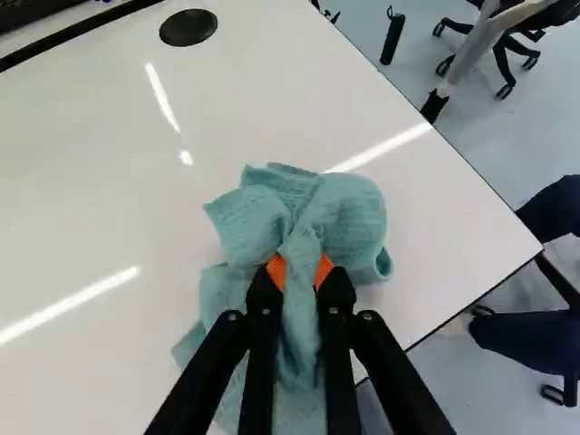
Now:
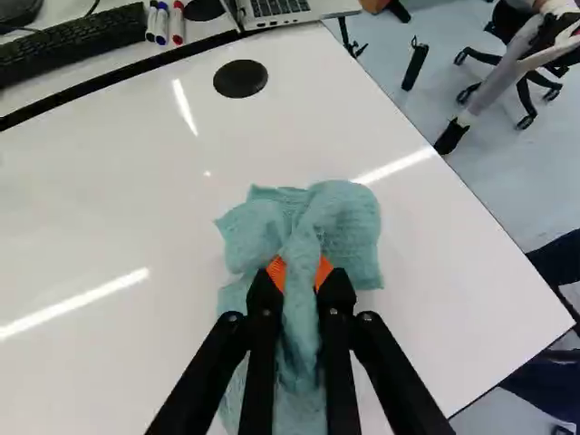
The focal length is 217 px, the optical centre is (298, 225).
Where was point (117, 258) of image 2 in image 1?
[54, 212]
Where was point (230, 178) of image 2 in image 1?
[175, 125]
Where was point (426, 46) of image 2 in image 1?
[402, 16]
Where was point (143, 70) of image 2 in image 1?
[88, 28]
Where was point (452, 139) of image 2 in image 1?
[434, 110]
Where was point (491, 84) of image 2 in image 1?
[467, 50]
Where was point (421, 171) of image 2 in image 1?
[378, 106]
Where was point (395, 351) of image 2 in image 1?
on the gripper
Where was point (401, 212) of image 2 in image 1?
[357, 147]
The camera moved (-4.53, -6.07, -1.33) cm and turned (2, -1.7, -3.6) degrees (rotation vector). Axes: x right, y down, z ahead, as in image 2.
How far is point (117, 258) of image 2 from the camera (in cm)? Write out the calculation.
In image 1: (54, 212)
Lens distortion: too large to triangulate
Depth by eye ≈ 25.1 cm
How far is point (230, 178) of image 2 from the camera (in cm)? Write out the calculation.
In image 1: (175, 125)
Lens distortion: small
Without the rotation = (175, 125) rotated by (-2, 1.7, 3.6) degrees = (191, 128)
Parallax in y = 128 − 178 = -50 px
Pixels from centre = 128 − 225 = -97 px
Depth = (focal length × move down − pixels from centre × move ahead) ÷ parallax = (217 × (-6.07) − (-97) × (-1.33)) ÷ (-50) = (-1317.19 − 129.01) ÷ (-50) = -1446.2 ÷ (-50) = 28.9 cm
